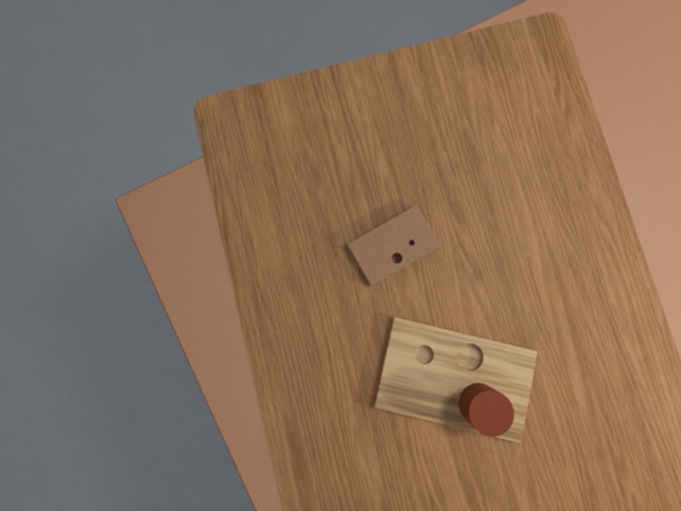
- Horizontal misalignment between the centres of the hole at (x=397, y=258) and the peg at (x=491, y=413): 147 mm
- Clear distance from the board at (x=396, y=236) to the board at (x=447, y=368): 35 mm
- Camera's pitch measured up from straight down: 6 degrees
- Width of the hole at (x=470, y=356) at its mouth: 24 mm
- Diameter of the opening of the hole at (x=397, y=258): 10 mm
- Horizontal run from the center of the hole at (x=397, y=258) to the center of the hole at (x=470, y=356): 109 mm
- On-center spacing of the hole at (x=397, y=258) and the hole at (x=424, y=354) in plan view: 90 mm
